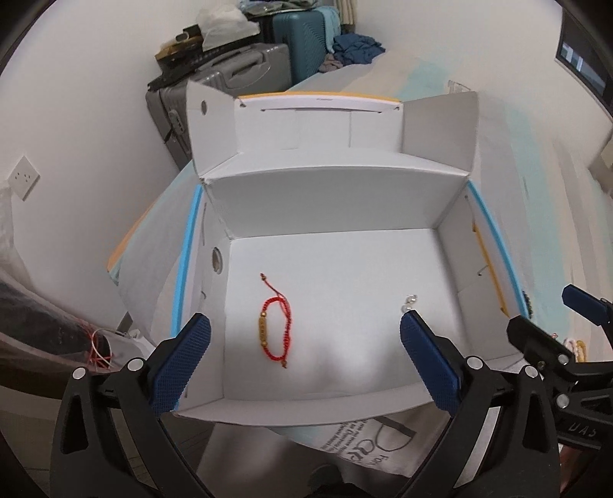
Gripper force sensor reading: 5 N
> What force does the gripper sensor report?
5 N
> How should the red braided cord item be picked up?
Grip it gently by the cord and lift it slowly so that it does not snag or slip.
> Let me check the distance from the white box at (329,213) to the point at (367,128).
Roughly 25.1 cm in a straight line.
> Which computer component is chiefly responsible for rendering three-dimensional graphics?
The graphics processing unit (GPU)
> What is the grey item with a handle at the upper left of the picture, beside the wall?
A suitcase
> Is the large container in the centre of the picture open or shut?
Open
